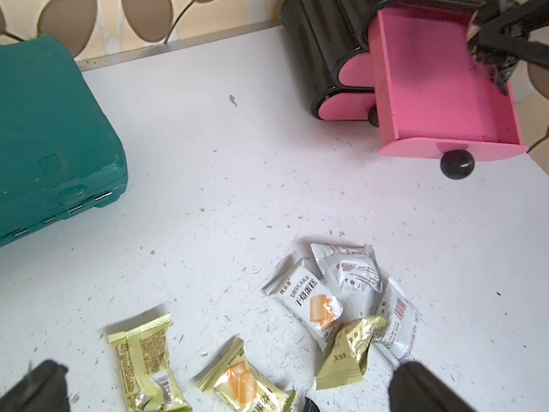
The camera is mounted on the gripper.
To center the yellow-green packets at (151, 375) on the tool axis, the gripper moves 6.5 cm to the left and 16.2 cm down.
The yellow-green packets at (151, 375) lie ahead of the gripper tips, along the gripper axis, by 11.5 cm.
